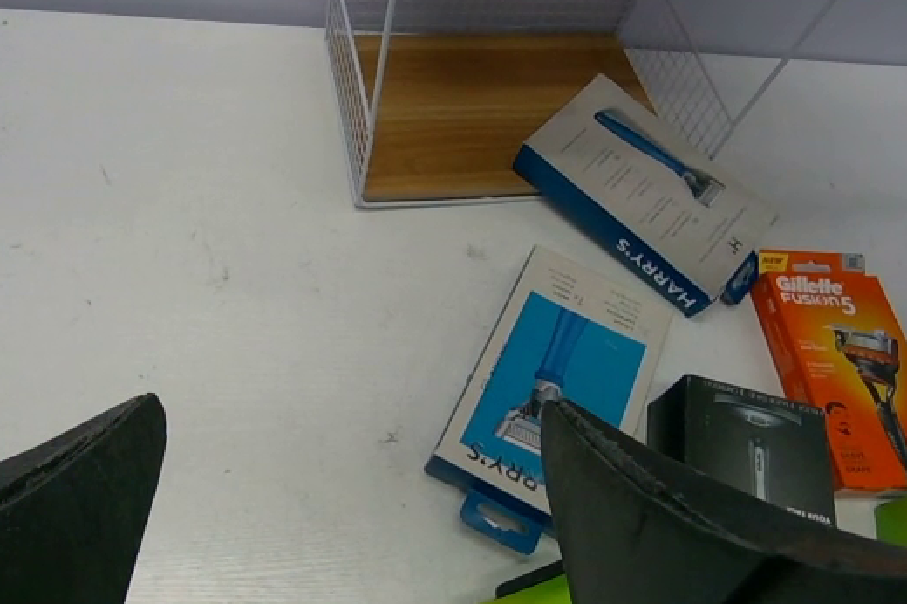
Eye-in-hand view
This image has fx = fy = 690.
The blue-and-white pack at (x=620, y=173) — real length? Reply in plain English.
My estimate is 206 millimeters.
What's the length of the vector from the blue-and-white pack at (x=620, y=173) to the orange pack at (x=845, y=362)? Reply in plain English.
They're about 218 millimeters apart.
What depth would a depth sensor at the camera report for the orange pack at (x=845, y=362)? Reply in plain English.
Its depth is about 505 millimeters.
